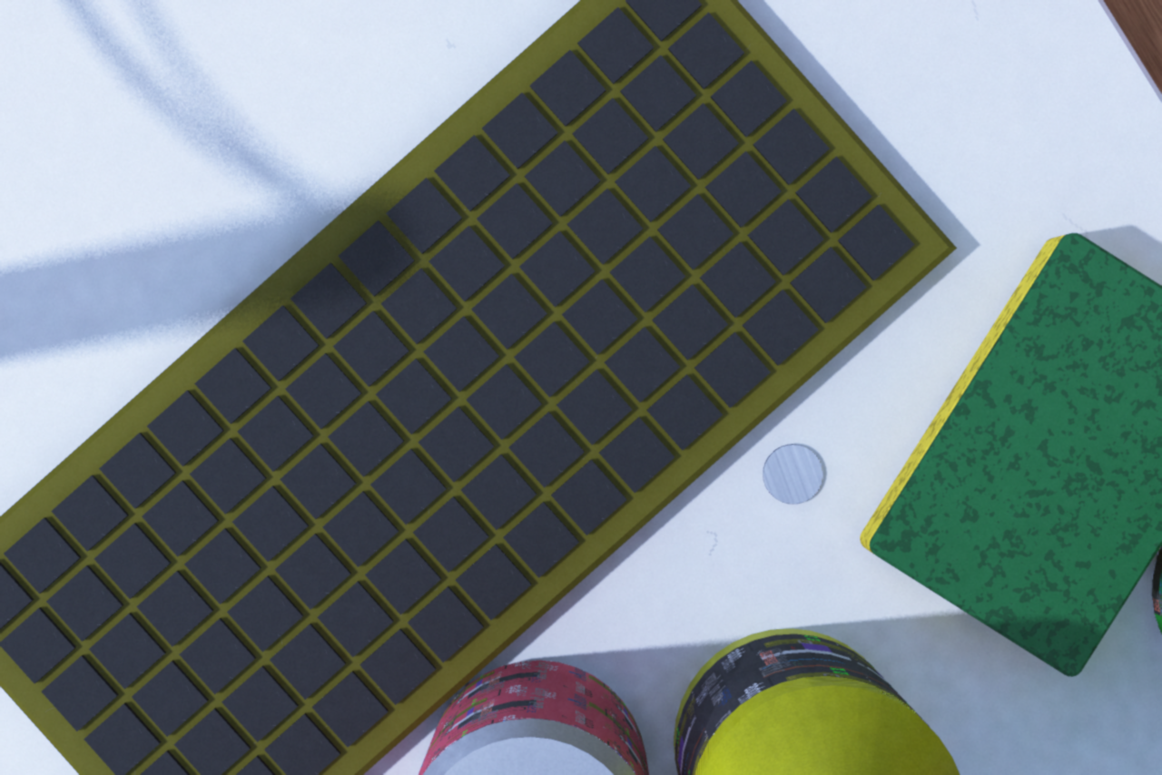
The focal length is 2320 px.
(1) Estimate the camera's range to the coin at pixel 792,474. I need it in inches. Reply in plain English.
Solution: The picture puts the coin at pixel 792,474 at a depth of 27.7 in.
(2) Where along the depth axis is the sponge at pixel 1042,461, counting from the camera, in inches? Reply in plain English.
Solution: The camera's distance to the sponge at pixel 1042,461 comes out to 26.6 in.
(3) If you measured from the camera, how much farther would the keyboard at pixel 452,402 be than the point at 462,730, in inches? Reply in plain English.
Solution: The additional distance from the camera to the keyboard at pixel 452,402, beyond the point at 462,730, is 3.6 in.
(4) What's the camera's distance to the point at 996,133, in inches? Reply in plain English.
Solution: From the viewpoint of this photo, the point at 996,133 is 27.7 in away.
(5) Which of these is closer to the viewer: the point at 841,752 or the point at 467,256? Reply in plain English.
Solution: In the comparison between the point at 841,752 and the point at 467,256, the closer to the camera is the point at 841,752.
(6) Find the distance between the point at 769,632 and the camera. I need it in inches. Reply in plain English.
Solution: In this image, the depth of the point at 769,632 is roughly 27.6 in.
(7) How far away from the viewer does the point at 979,550 sit, in inches? Reply in plain English.
Solution: The point at 979,550 lies at roughly 26.6 in from the camera.
(8) Find the real distance, not the image one, between the keyboard at pixel 452,402 and the coin at pixel 792,474. I need it in inches. Reply in plain English.
Solution: The keyboard at pixel 452,402 and the coin at pixel 792,474 sit about 4.2 in from each other.
